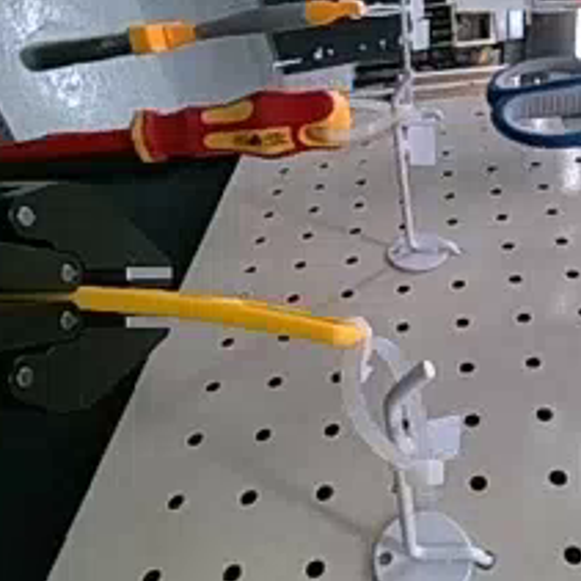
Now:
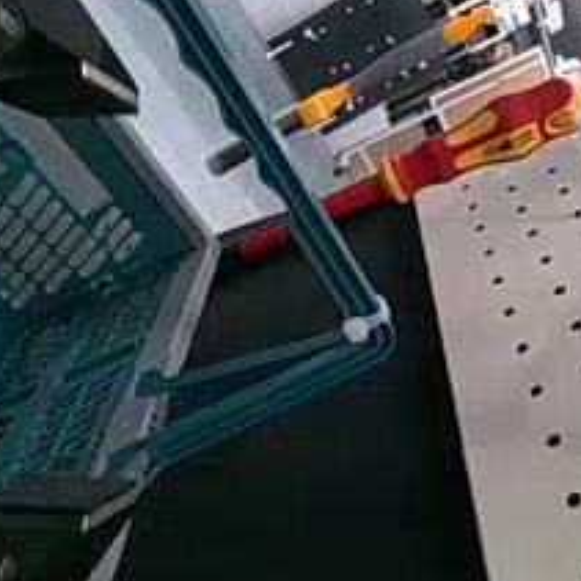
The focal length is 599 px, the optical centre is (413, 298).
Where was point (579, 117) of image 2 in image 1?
[334, 136]
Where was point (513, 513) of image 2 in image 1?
[119, 499]
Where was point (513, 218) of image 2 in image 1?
[302, 216]
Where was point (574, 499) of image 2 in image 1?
[175, 501]
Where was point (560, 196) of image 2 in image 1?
[353, 209]
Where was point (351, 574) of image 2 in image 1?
out of view
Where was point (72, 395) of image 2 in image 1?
out of view
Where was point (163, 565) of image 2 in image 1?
out of view
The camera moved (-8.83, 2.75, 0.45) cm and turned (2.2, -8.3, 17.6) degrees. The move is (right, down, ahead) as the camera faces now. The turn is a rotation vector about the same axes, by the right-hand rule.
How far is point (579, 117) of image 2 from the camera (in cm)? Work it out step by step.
Same point in image 1: (334, 136)
Lens distortion: small
Without the rotation = (334, 136) rotated by (-2.2, 8.3, -17.6) degrees = (380, 180)
Disparity in x = 380 − 579 = -199 px
Pixels from centre = 380 − 413 = -33 px
Depth = (focal length × move right − pixels from centre × move ahead) / disparity = (599 × (-8.83) − (-33) × 0.45) / (-199) = (-5289.17 − (-14.85)) / (-199) = -5274.32 / (-199) = 26.5 cm
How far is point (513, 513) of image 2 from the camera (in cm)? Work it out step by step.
Same point in image 1: (119, 499)
Lens distortion: small
Without the rotation = (119, 499) rotated by (-2.2, 8.3, -17.6) degrees = (289, 578)
Disparity in x = 289 − 513 = -224 px
Pixels from centre = 289 − 413 = -124 px
Depth = (focal length × move right − pixels from centre × move ahead) / disparity = (599 × (-8.83) − (-124) × 0.45) / (-224) = (-5289.17 − (-55.8)) / (-224) = -5233.37 / (-224) = 23.4 cm
